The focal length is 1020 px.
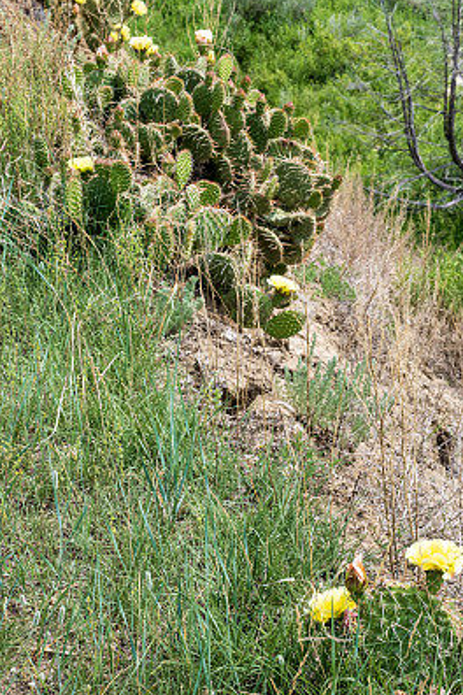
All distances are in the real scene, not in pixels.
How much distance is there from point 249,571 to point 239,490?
0.38 m

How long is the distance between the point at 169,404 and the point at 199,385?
0.56 meters

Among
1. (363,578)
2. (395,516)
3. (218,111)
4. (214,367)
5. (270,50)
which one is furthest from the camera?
(270,50)

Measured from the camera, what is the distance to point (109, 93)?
4942 millimetres

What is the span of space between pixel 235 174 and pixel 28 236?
1053 millimetres

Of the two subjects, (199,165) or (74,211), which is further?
(199,165)

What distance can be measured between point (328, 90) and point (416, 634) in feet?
18.8

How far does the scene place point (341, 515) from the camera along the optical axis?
127 inches

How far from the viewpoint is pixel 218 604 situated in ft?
9.11

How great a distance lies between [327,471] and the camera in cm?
339

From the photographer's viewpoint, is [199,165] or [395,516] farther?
[199,165]

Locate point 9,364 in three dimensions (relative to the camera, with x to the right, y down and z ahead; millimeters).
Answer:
(-751, 53, 3564)

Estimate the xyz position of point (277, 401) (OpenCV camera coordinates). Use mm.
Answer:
(173, 194, 3768)

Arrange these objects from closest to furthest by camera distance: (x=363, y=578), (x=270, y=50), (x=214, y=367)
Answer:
(x=363, y=578) < (x=214, y=367) < (x=270, y=50)

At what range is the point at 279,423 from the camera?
3.67 metres

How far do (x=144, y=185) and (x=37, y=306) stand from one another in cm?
87

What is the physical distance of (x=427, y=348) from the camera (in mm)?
4636

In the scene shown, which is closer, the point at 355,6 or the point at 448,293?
the point at 448,293

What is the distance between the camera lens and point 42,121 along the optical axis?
464 centimetres

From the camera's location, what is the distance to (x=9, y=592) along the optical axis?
2.82 metres

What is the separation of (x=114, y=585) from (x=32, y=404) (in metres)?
0.82

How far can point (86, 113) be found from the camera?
477cm

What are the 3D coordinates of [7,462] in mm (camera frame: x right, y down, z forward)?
(-678, 347, 3213)
